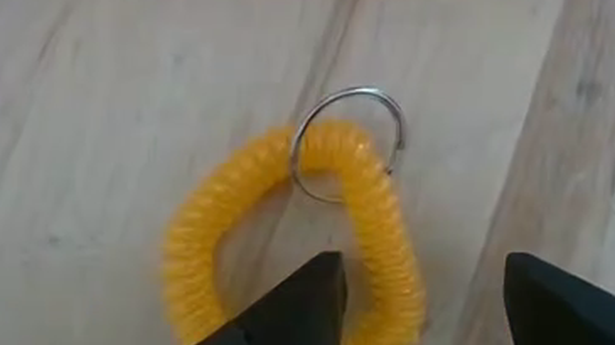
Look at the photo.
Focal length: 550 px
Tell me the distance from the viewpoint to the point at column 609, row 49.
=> 11.1 cm
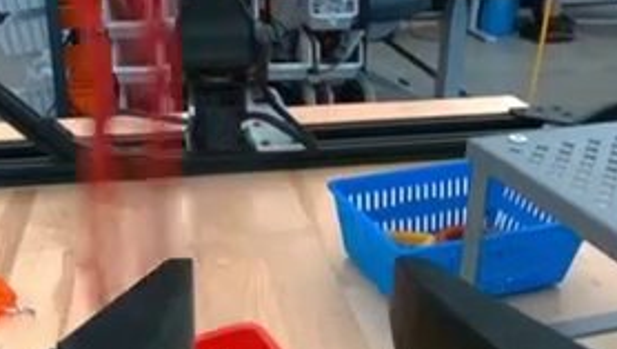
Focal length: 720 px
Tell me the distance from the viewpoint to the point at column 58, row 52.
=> 253.2 cm
